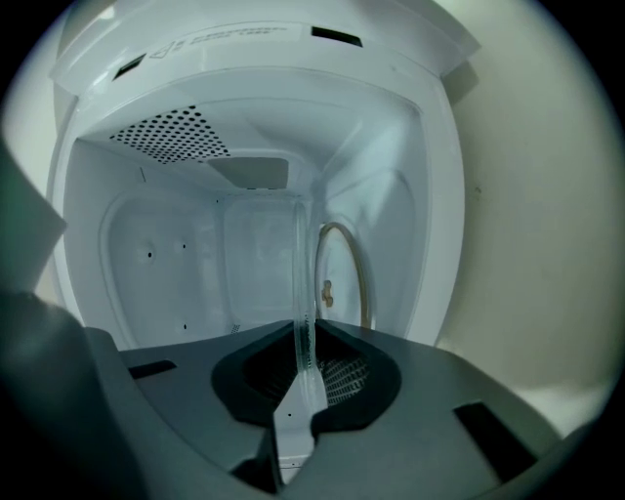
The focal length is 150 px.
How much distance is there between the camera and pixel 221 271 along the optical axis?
26.8cm

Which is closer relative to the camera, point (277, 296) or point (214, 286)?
point (214, 286)

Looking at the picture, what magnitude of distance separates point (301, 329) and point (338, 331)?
0.03 m

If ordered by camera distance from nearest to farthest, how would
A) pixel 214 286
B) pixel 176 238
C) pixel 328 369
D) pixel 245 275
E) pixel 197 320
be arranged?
1. pixel 328 369
2. pixel 176 238
3. pixel 197 320
4. pixel 214 286
5. pixel 245 275

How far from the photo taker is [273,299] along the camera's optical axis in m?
0.31

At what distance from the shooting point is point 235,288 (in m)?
0.29

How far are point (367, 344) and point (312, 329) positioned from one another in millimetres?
44

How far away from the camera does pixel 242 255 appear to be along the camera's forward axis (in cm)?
28.4

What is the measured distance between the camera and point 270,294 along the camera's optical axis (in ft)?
1.01

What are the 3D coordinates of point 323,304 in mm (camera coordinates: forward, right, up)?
(196, 15, -76)

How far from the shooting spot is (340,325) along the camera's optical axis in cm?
9.4

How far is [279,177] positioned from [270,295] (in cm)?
24.3

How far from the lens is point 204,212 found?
21.2 cm

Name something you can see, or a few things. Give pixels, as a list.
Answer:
- small hub (325, 291)
- clear glass turntable plate (301, 293)
- roller ring (344, 274)

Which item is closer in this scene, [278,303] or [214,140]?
[214,140]

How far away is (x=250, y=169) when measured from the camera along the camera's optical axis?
0.454ft

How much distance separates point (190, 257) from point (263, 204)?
0.16 metres

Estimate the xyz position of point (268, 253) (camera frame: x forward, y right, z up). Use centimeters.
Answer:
(29.2, -9.0, -0.8)
